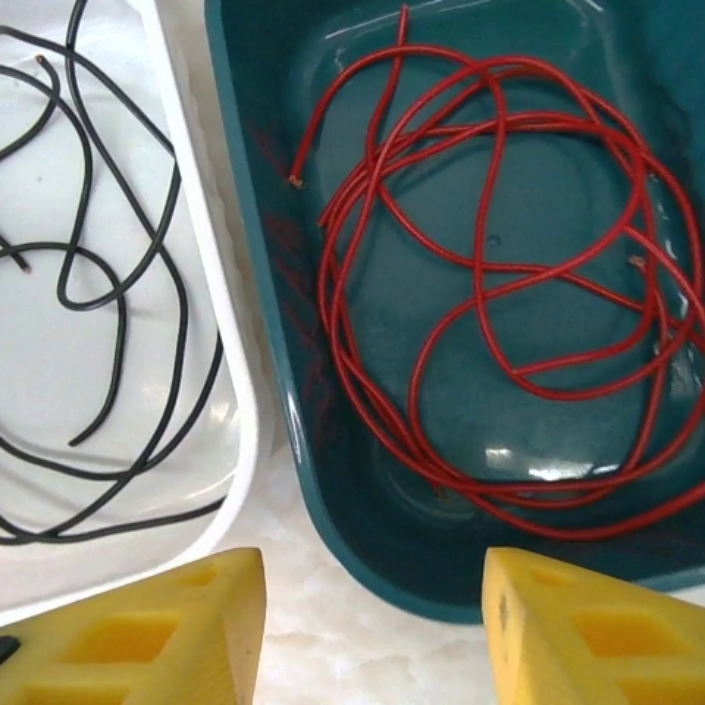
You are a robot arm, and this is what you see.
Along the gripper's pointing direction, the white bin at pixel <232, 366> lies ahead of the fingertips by 88 mm.
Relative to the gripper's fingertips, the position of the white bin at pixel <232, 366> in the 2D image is higher.
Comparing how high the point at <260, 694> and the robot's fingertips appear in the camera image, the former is lower.
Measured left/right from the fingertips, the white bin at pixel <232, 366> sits 42 mm to the left.
